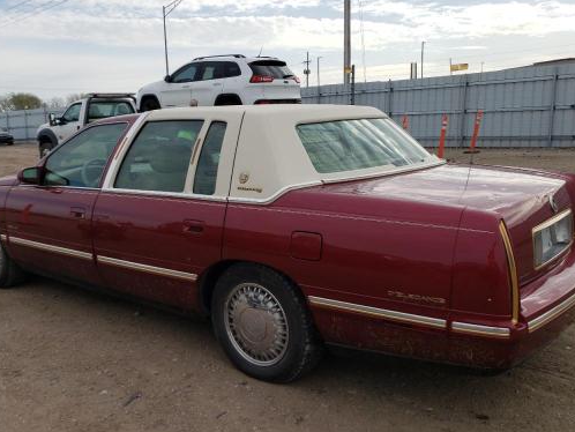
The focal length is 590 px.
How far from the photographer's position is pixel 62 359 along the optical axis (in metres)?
3.74

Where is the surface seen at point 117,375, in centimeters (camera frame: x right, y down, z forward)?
(-104, 98, 351)

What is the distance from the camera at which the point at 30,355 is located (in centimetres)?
382

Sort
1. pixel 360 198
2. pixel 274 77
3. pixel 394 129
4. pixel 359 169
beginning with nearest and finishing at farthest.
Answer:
pixel 360 198
pixel 359 169
pixel 394 129
pixel 274 77

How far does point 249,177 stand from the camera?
3.34 metres

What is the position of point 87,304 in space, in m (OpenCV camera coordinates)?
(-1.68, 0.74, 4.83)

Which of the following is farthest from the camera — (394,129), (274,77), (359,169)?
(274,77)

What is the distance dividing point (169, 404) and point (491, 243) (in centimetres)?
189

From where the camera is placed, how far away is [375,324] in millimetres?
2827

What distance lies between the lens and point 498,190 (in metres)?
3.14

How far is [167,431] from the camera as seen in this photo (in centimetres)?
290

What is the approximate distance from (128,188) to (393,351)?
7.01 ft

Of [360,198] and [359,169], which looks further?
[359,169]

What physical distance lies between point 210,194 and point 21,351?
1.75m

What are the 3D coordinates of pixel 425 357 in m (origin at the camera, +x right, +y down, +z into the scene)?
(0.65, 0.67, 2.77)

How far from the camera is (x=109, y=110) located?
603 inches

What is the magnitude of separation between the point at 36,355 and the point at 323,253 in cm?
219

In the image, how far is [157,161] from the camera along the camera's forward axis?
155 inches

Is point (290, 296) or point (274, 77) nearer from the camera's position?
point (290, 296)

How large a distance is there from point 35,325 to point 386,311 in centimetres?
288

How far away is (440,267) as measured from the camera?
2.59 metres

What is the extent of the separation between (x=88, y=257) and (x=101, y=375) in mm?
987
